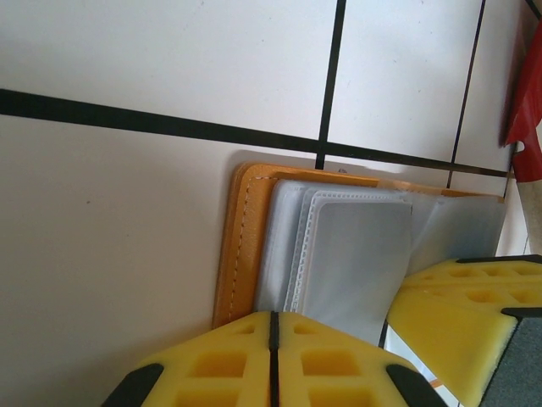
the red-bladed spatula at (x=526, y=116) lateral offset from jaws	right 0.158 meters
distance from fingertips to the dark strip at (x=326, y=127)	0.061 meters
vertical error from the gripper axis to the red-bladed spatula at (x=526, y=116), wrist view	up 0.030 meters
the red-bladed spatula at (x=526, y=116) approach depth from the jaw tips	0.142 meters
